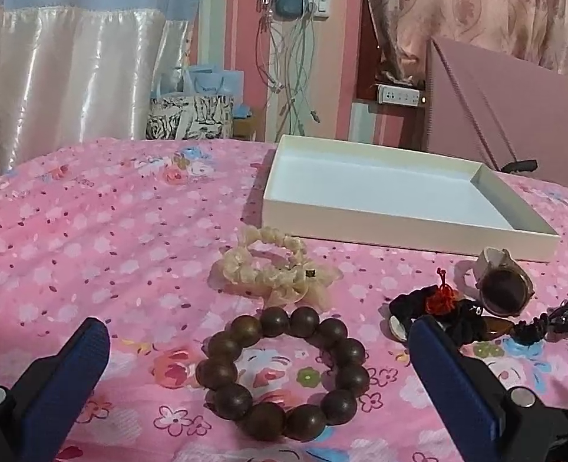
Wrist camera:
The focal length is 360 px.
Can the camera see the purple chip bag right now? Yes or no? no
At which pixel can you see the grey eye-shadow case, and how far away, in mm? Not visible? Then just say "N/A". N/A
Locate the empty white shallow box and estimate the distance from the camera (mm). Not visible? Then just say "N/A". (x=405, y=228), 315 millimetres
